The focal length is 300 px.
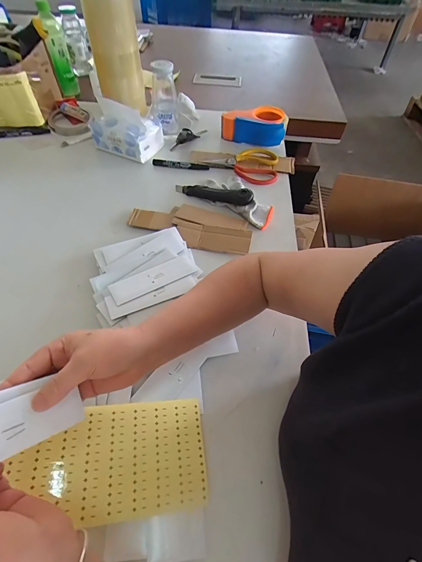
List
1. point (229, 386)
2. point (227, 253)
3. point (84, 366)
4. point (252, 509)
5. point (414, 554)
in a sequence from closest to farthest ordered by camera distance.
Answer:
point (414, 554)
point (84, 366)
point (252, 509)
point (229, 386)
point (227, 253)

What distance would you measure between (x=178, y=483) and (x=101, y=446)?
9.6cm

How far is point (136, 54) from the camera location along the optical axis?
0.74 meters

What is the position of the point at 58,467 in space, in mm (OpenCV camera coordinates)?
(-160, 196, 320)

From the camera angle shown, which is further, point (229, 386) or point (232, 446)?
point (229, 386)

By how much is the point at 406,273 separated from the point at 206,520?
12.53 inches

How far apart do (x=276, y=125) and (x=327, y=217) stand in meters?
0.32

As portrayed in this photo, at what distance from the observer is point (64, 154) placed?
72.2cm

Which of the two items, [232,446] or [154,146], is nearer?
[232,446]

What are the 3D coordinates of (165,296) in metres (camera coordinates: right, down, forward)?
(-0.069, 0.024, 0.461)

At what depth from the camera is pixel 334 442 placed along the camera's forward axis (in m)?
0.24

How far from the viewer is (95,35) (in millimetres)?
684

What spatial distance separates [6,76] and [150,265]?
1.842 feet

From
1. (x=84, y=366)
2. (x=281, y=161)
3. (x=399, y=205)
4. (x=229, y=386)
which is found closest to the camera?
(x=84, y=366)

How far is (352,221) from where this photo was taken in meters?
0.90

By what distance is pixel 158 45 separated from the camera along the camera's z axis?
1184 mm

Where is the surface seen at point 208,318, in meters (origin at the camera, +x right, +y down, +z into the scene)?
(-0.003, 0.043, 0.349)

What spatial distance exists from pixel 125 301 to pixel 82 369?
18.2cm

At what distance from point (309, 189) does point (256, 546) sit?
1.04 metres

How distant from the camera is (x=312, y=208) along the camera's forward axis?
3.708 ft

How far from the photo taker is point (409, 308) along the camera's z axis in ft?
0.71

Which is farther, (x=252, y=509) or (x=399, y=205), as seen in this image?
(x=399, y=205)

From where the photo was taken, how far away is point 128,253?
522 millimetres
